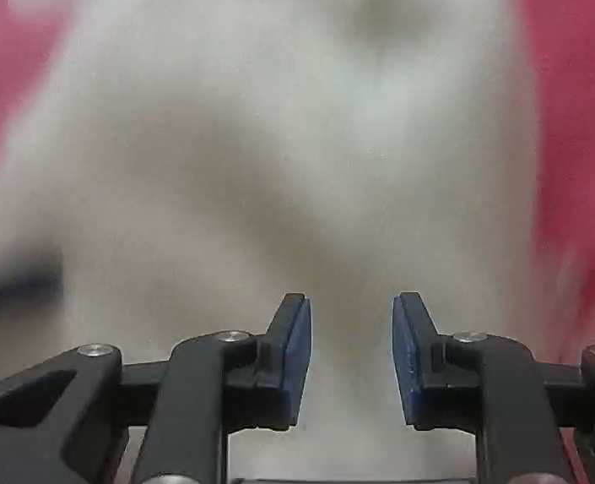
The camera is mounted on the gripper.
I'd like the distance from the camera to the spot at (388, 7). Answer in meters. It's roughly 0.243 meters from the lens.
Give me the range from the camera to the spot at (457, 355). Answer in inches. Around 3.8 inches.
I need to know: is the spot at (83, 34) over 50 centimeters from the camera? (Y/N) N
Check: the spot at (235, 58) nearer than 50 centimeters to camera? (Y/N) Y
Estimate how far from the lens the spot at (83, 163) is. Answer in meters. Roughly 0.226 meters from the viewpoint.
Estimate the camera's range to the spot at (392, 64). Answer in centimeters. That's 23.0 centimeters.
